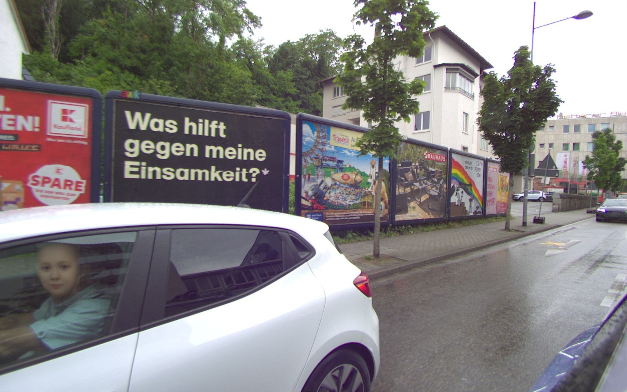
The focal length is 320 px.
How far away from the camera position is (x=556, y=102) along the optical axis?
1190 centimetres

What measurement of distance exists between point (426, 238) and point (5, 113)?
10.2m

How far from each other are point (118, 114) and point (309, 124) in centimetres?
415

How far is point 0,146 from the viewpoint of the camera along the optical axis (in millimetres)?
5825

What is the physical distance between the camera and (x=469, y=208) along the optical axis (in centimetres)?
1434

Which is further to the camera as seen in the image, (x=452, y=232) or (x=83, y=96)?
(x=452, y=232)

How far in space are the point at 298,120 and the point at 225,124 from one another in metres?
1.70

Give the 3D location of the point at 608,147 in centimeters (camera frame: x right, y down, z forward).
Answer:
(2879, -416, 3120)

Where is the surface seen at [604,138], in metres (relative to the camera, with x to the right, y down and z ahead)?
(28.66, -5.07, 31.42)

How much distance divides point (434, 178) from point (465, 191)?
107 inches

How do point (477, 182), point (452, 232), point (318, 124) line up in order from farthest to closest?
1. point (477, 182)
2. point (452, 232)
3. point (318, 124)

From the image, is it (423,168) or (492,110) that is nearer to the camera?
(423,168)

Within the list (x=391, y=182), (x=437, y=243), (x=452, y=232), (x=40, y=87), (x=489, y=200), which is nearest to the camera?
(x=40, y=87)

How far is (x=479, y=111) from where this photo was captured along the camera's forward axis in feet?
43.4

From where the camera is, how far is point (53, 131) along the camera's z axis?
20.0ft

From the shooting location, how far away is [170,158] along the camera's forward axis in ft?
22.4

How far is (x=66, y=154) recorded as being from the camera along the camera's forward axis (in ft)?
20.3

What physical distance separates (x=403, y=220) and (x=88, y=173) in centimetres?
876

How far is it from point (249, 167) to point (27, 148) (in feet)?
13.4

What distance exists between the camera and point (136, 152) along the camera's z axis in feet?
21.7

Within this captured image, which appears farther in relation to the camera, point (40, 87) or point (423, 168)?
point (423, 168)

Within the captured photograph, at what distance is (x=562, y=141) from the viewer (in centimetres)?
6183

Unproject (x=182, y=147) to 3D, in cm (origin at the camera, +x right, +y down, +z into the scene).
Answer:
(-272, -92, 695)
